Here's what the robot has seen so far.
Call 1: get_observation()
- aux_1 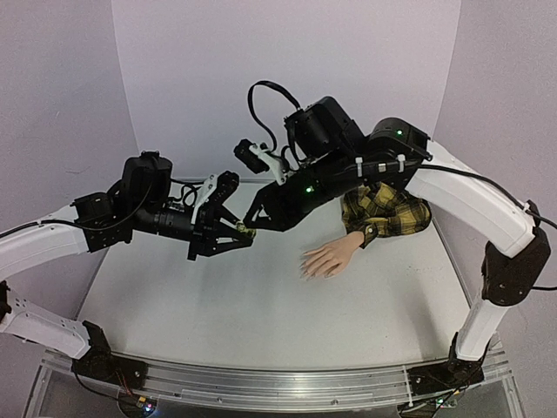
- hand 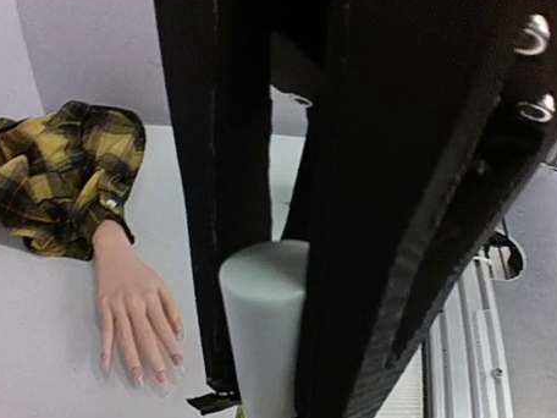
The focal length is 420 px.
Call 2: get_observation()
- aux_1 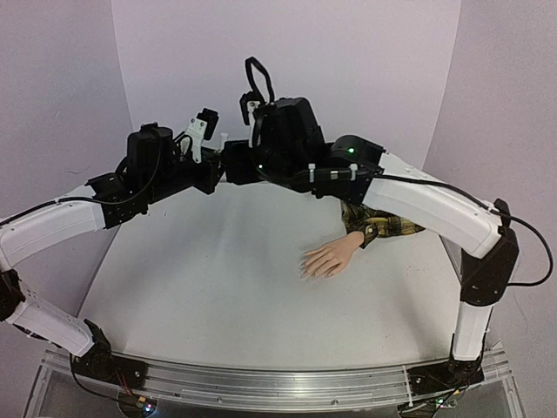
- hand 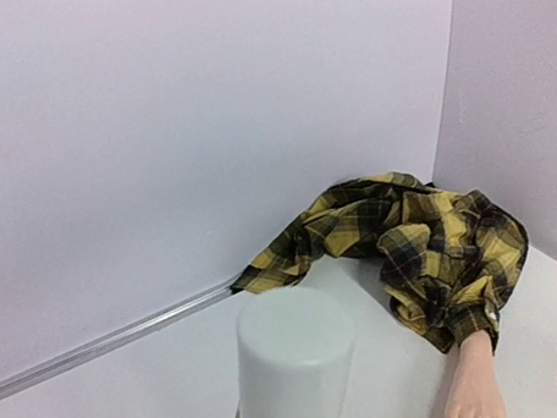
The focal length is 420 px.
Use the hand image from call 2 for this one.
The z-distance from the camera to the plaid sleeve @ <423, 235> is 571 millimeters.
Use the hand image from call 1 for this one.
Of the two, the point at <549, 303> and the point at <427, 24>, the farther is the point at <549, 303>.
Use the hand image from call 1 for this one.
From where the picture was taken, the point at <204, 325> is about 62 millimeters away.
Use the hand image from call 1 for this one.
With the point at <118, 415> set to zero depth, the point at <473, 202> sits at -294 millimeters.
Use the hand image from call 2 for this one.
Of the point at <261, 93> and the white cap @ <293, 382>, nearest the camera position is the white cap @ <293, 382>.
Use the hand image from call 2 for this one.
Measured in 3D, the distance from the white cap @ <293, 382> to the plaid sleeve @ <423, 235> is 562 millimeters.
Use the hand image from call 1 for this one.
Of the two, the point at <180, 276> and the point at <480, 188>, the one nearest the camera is the point at <480, 188>.
